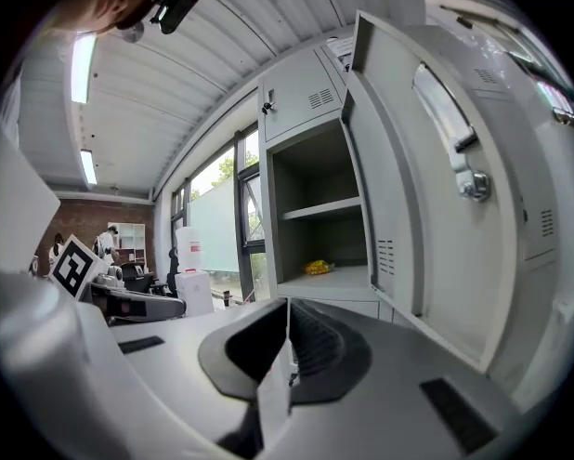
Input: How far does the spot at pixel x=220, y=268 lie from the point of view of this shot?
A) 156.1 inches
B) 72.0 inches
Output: B
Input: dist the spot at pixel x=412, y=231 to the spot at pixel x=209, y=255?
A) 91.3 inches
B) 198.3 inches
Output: A
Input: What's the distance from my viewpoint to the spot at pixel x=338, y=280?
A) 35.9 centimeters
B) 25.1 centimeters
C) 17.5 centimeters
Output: A
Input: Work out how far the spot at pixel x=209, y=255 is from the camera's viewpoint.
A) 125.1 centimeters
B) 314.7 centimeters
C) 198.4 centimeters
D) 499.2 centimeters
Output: C
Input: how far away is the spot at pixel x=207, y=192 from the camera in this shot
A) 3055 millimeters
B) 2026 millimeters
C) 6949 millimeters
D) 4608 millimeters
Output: B
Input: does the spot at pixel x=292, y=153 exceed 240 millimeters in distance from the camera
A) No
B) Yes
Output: B
